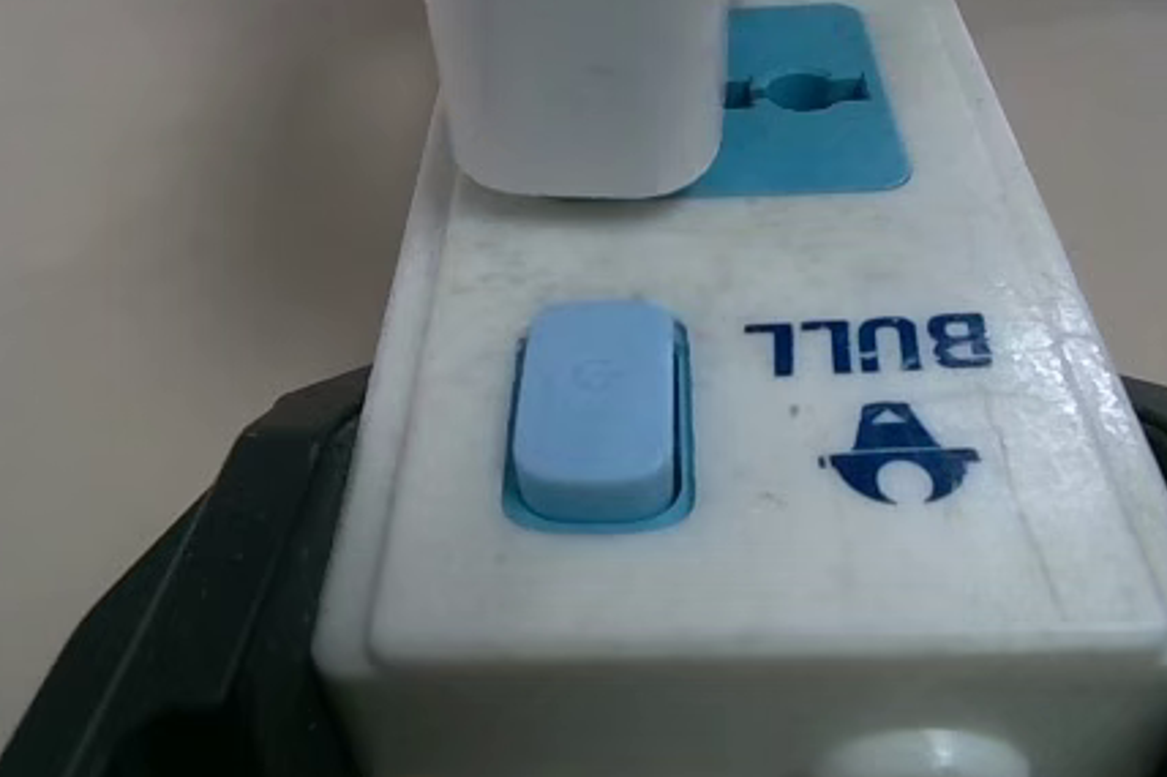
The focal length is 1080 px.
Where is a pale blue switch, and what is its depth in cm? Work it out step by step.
Position in the image: (593, 432)
Edges: (516, 411), (674, 411)
Apparent span = 674 - 516 = 158 px
True span ≈ 1.1 cm
Distance from the camera = focal length × true span / apparent span = 1080 × 1.1 / 158 = 7.5 cm
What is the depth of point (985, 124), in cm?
9.9
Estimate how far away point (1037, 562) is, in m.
0.067
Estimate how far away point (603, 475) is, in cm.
6.9
